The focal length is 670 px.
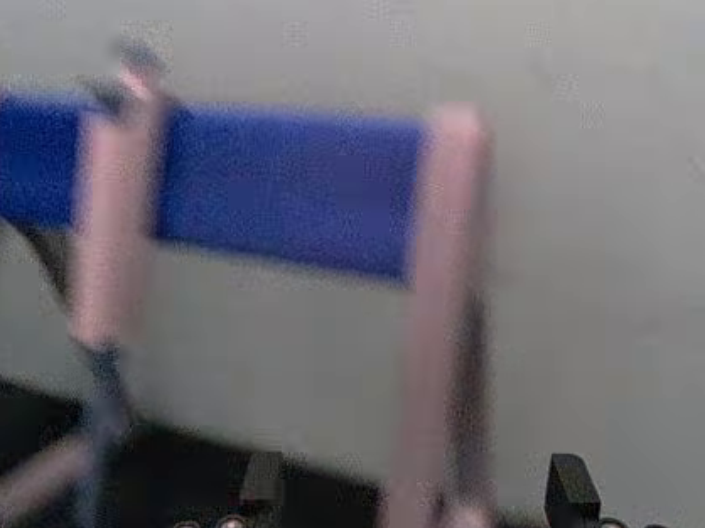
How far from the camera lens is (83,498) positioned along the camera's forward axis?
1.095 ft

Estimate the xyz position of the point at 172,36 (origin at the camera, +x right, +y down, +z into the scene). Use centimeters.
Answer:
(-11.6, -14.8, 43.6)

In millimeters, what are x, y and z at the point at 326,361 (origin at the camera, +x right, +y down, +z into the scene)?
(-18, 69, 469)

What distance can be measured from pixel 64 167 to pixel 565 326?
29.1 cm

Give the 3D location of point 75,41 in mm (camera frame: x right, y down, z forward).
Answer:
(-193, -155, 469)

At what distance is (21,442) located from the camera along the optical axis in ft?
1.707

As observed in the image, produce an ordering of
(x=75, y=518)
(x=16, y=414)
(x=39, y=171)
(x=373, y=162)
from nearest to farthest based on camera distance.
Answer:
(x=373, y=162), (x=39, y=171), (x=75, y=518), (x=16, y=414)

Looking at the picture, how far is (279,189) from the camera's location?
0.300 meters

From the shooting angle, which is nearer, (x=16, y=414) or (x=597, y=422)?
(x=597, y=422)

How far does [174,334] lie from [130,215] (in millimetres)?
223

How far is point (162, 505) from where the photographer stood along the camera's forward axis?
0.450m

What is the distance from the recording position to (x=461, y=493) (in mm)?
407

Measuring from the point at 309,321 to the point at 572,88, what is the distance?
0.754 feet

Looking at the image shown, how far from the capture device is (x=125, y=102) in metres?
0.297

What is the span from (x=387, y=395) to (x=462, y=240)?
0.219 metres

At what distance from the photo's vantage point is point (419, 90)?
0.381 meters

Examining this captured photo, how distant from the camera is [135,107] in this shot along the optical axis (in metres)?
0.300

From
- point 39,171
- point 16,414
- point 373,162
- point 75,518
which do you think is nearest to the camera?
point 373,162

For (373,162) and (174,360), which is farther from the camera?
(174,360)

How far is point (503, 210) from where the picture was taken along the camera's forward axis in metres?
0.383

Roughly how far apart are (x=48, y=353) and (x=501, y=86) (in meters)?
0.445

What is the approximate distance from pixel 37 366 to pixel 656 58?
21.27 inches

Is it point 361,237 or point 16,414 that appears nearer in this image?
point 361,237
